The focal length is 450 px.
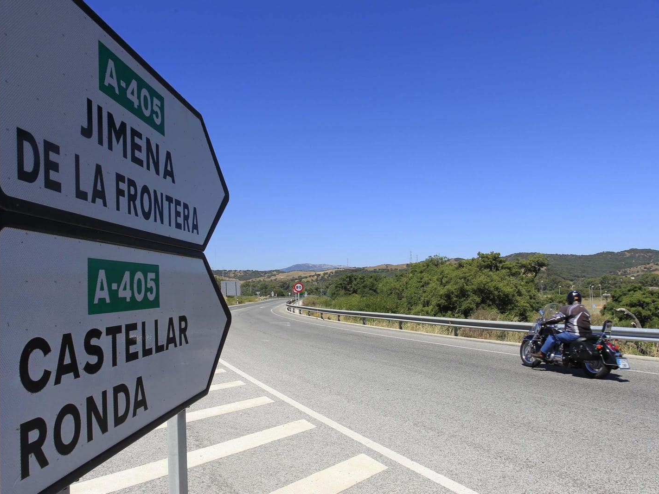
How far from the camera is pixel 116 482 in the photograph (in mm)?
4168

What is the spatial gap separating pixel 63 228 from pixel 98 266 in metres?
0.21

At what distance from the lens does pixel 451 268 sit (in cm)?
3503

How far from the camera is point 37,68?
130 centimetres

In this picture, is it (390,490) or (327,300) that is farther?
(327,300)

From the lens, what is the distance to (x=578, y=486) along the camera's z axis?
4131 millimetres

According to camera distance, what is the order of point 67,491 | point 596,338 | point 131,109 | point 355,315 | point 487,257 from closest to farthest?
point 67,491
point 131,109
point 596,338
point 355,315
point 487,257

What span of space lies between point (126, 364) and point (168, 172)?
0.94 metres

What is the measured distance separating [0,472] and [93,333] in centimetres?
49

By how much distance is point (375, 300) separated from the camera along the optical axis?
33828 mm

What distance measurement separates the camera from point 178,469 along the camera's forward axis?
2.20m

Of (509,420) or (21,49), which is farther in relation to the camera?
(509,420)

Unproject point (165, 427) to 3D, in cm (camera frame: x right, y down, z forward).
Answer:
(-222, 245, 598)

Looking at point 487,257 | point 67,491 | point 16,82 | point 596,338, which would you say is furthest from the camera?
point 487,257

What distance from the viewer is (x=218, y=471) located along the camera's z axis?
4447 millimetres

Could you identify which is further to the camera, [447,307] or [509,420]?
[447,307]

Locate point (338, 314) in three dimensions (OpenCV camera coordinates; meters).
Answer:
(0.60, 4.50, 29.56)

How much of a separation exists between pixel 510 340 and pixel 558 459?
12.1m

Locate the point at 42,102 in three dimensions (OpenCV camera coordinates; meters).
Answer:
(-0.85, -0.43, 1.31)

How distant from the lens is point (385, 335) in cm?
1826

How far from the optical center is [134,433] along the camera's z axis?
5.64 feet

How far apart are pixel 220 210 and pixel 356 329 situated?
19.8 meters

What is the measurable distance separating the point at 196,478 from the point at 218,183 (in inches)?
121
